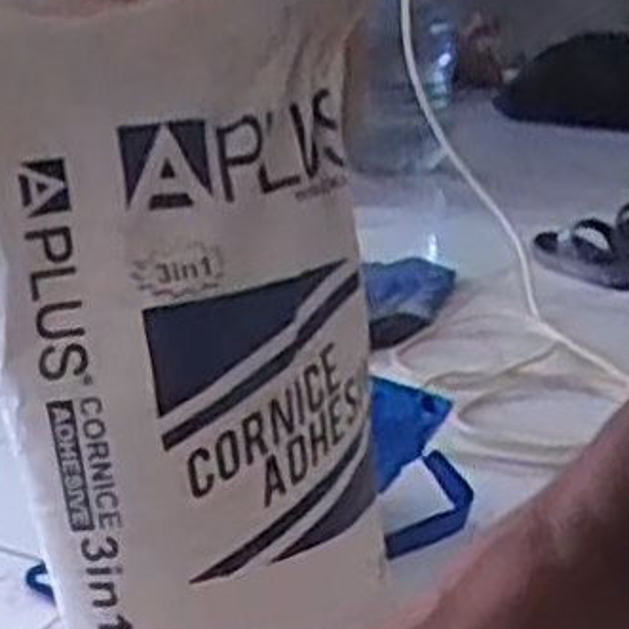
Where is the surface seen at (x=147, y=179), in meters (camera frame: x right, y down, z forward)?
(-0.105, -0.085, 0.802)

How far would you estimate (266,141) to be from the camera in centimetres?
83.0

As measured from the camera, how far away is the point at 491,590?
15.82 inches

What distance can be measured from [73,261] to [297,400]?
0.171m

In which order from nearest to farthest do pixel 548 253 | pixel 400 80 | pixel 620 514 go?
pixel 620 514, pixel 548 253, pixel 400 80

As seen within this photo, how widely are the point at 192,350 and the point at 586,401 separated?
79.0cm

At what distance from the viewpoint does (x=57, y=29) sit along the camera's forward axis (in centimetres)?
78.8

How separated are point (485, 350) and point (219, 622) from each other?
878mm

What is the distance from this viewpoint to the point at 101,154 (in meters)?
0.787

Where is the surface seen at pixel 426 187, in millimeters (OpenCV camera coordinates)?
(214, -245, 2544)

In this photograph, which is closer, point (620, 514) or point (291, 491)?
point (620, 514)

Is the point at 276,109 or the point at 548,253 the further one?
the point at 548,253

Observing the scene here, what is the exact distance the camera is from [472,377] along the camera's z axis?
60.78 inches

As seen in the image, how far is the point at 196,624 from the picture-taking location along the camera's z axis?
820mm

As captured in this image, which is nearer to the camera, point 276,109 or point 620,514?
point 620,514

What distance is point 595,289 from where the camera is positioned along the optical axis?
186.7cm

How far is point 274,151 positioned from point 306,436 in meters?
0.186

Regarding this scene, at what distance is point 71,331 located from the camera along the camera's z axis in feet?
2.678

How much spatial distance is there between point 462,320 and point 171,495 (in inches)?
39.40

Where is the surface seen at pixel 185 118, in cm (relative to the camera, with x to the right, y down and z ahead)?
(-8.1, -12.2, 80.6)

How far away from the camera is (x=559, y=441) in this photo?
55.66 inches

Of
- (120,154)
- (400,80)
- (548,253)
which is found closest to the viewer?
(120,154)

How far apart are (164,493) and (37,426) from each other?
9.4 cm
